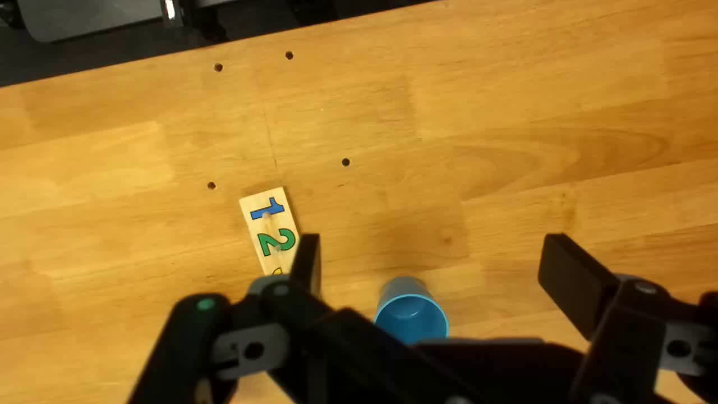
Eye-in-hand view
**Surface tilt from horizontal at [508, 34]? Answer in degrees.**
0

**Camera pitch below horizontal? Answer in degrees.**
80

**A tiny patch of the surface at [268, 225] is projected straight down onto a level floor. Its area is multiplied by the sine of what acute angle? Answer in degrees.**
89

